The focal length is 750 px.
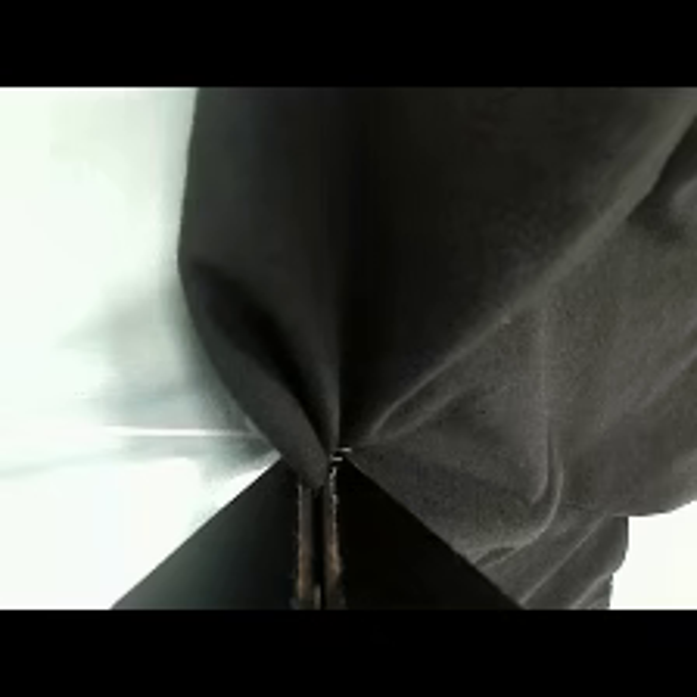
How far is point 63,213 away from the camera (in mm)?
113

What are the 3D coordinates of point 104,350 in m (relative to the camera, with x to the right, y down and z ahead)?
(-0.038, -0.002, 0.127)

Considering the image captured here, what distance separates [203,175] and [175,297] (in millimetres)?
22

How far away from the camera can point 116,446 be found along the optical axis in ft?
0.46

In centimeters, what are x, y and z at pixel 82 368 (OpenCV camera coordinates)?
(-4.1, 0.1, 12.7)

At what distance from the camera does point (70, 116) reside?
0.348 ft

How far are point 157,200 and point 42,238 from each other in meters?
0.02

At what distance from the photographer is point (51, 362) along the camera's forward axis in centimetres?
12.4

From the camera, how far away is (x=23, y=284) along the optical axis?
11.5 centimetres

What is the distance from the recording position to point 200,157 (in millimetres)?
118

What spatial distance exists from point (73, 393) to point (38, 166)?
40 mm

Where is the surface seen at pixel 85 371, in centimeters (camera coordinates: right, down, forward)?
(-4.1, 0.2, 12.8)

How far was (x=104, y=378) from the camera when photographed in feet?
0.43

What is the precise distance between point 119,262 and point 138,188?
0.01 metres

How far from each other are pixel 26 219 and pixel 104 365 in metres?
0.03

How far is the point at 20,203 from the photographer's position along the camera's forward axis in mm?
109

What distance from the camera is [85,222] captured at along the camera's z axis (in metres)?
0.12
